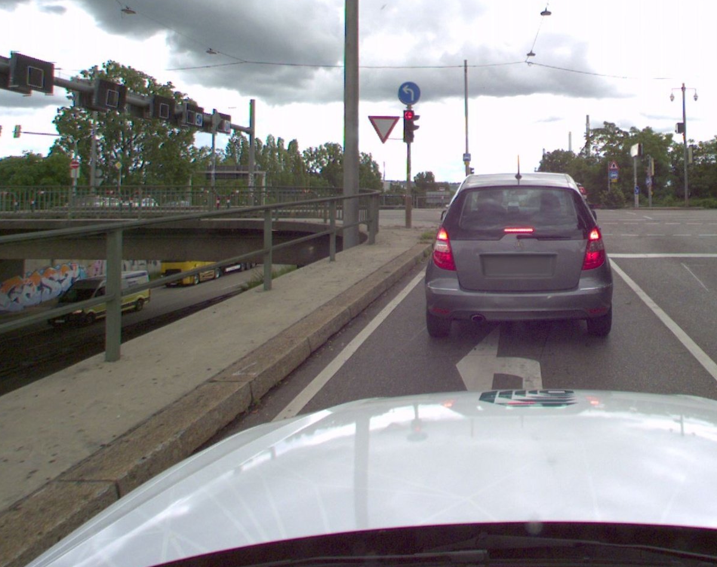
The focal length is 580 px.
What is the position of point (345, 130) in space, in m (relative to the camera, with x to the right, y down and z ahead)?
(-0.22, -3.03, 11.90)

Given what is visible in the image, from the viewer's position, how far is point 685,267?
8.51 meters

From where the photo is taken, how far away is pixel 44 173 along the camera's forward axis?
229ft

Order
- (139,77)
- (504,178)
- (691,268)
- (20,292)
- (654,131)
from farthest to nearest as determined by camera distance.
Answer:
1. (139,77)
2. (654,131)
3. (20,292)
4. (691,268)
5. (504,178)

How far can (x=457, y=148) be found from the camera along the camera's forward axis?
1665 inches

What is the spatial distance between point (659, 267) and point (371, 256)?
4830 millimetres

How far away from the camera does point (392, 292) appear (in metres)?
7.81

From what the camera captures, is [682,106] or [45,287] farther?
[45,287]

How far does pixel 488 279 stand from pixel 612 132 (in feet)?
229

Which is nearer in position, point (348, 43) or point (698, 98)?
point (348, 43)

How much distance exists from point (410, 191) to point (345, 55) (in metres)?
27.3

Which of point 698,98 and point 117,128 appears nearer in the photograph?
point 698,98

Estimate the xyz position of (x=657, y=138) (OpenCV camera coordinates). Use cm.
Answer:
(2881, -1328, 5008)

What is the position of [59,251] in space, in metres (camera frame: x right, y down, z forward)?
(-8.94, -1.26, 21.69)

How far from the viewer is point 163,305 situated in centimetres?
4704

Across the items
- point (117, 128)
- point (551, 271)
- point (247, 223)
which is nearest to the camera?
point (551, 271)

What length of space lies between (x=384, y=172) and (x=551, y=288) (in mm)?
37365

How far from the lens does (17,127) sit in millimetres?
52527

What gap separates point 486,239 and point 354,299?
2.03 meters

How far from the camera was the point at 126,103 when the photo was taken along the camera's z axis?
103 ft

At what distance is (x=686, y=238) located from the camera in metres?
12.7

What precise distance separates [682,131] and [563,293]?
1005 inches

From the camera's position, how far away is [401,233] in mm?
13938
